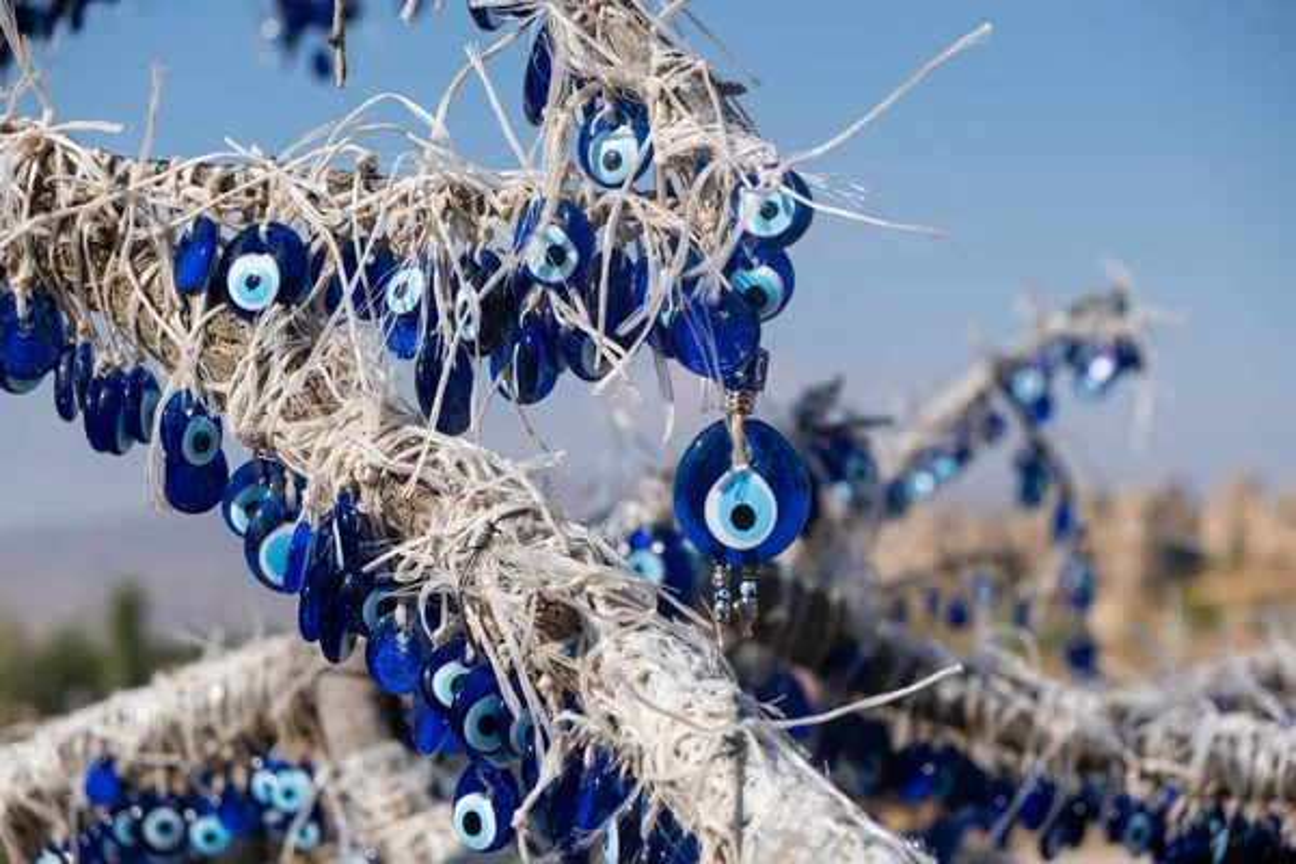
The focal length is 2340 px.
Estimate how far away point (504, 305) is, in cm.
120.3
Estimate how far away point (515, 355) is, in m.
1.200
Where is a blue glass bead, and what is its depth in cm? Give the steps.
Location: (741, 495)
Opposite edges: (716, 422), (767, 560)
Size in pixels = √((767 − 716)² + (560 − 422)²) = 147 px
Actual size ≈ 7.0 cm
Distance from the camera = focal length × actual size / size in pixels = 2340 × 7.0 / 147 = 111.4 cm
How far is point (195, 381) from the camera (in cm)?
123.0
